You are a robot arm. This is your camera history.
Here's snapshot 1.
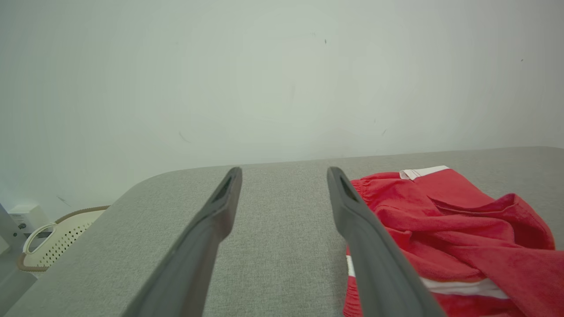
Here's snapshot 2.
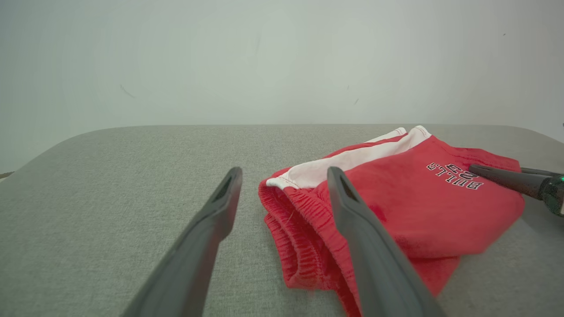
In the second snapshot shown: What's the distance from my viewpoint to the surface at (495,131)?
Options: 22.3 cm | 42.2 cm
42.2 cm
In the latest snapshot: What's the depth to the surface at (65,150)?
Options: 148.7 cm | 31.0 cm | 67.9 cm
31.0 cm
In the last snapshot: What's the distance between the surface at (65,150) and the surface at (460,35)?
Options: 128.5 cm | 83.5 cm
83.5 cm
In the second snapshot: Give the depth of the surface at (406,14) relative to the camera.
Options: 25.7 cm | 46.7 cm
46.7 cm
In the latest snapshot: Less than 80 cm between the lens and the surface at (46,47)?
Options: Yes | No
Yes
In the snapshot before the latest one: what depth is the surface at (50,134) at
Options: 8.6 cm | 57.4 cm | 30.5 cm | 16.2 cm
57.4 cm
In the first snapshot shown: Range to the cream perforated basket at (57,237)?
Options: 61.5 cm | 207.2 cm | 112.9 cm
61.5 cm
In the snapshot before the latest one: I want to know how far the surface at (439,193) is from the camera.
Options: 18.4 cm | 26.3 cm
26.3 cm
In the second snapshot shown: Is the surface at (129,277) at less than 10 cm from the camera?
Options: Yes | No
No
